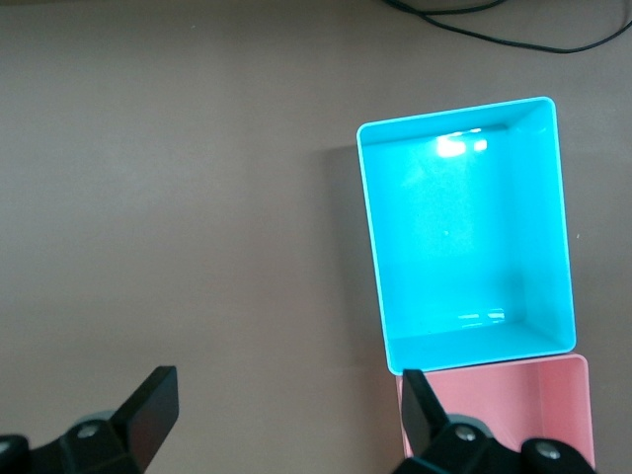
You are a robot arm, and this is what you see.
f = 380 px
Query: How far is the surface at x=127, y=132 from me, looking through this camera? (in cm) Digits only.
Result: 56.8
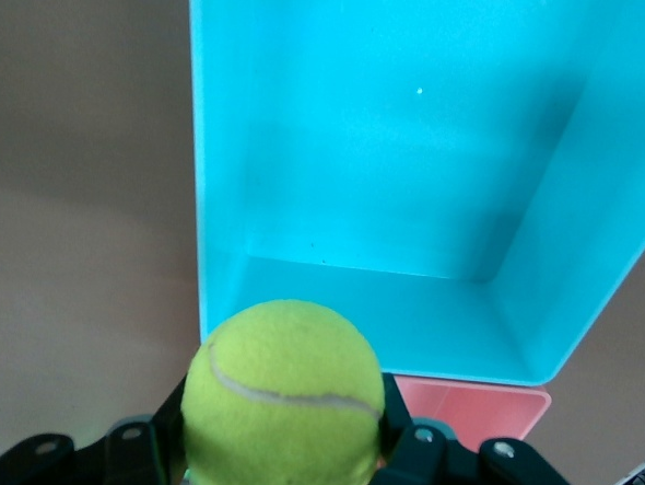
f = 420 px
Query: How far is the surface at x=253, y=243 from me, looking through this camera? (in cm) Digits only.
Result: 35.0
